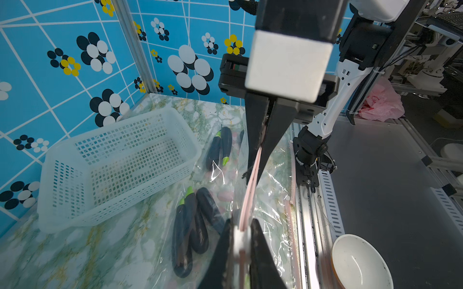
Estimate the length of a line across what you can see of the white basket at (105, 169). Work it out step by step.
True size ≈ 25.3 cm
Edges: (99, 128), (127, 208)
Size in the image = √((127 - 99)² + (208 - 128)²) = 85 px
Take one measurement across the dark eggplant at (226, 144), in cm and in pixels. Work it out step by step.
True size ≈ 14.3 cm
Edges: (226, 126), (226, 163)
Size in the image = 163 - 126 = 37 px
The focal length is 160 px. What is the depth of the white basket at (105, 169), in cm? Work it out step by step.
Distance = focal length × true size / size in the image = 160 × 25.3 / 85 = 47.6 cm
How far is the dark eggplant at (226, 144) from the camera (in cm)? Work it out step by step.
Distance = focal length × true size / size in the image = 160 × 14.3 / 37 = 61.8 cm
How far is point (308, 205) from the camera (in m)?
0.491
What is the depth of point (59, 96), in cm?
49.6
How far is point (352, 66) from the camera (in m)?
0.344
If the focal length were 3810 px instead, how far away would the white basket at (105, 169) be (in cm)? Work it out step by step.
Distance = focal length × true size / size in the image = 3810 × 25.3 / 85 = 1134.0 cm
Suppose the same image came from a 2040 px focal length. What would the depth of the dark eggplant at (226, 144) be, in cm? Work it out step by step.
Distance = focal length × true size / size in the image = 2040 × 14.3 / 37 = 788.4 cm
